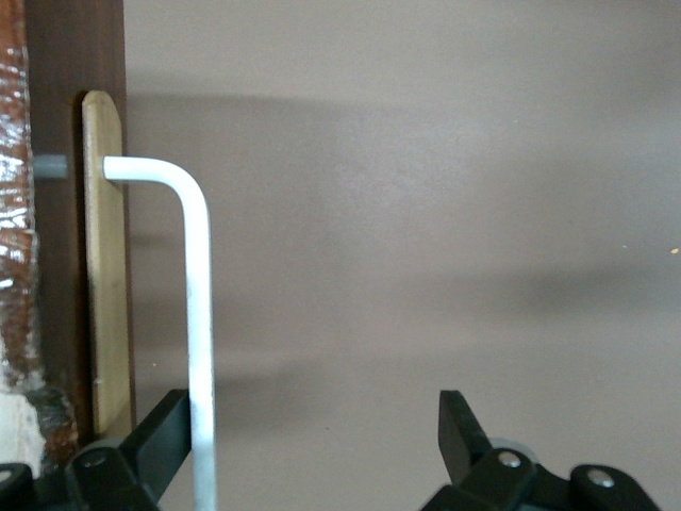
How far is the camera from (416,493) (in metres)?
0.306

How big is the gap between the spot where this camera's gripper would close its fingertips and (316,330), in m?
0.127

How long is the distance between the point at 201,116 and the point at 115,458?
0.224 m

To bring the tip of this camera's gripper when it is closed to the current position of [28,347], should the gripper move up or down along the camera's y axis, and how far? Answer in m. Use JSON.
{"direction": "up", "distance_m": 0.039}

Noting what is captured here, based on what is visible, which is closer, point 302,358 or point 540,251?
point 302,358

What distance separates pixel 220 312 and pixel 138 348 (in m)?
0.058

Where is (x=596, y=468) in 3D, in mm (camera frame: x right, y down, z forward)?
(63, 52, 102)

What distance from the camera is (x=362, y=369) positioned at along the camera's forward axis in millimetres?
296

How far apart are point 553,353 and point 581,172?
142mm

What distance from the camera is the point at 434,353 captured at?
0.304 meters

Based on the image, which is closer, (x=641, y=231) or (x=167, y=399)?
(x=167, y=399)

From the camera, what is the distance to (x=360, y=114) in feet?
0.948

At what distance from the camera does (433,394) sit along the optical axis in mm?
305

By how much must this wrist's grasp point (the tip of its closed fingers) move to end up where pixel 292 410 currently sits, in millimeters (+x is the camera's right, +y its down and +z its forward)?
(-26, 44, 126)

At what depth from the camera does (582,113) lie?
0.315 meters

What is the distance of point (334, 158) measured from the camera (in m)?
0.288

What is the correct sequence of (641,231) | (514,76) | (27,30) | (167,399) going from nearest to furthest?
(27,30), (167,399), (514,76), (641,231)

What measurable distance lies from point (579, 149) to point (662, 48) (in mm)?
106

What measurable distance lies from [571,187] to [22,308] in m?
0.340

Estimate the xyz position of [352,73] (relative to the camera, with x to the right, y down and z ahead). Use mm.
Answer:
(6, -130, 287)

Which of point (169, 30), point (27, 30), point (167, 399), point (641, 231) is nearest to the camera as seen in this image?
point (27, 30)

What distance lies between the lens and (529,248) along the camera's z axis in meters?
0.312

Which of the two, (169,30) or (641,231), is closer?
(169,30)

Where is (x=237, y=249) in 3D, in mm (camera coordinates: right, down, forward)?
(-72, -7, 280)

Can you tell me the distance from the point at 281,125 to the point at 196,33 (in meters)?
0.080

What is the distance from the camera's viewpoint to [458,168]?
11.87 inches

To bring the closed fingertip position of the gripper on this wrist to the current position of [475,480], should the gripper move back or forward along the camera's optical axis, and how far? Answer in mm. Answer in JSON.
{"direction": "back", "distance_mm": 68}
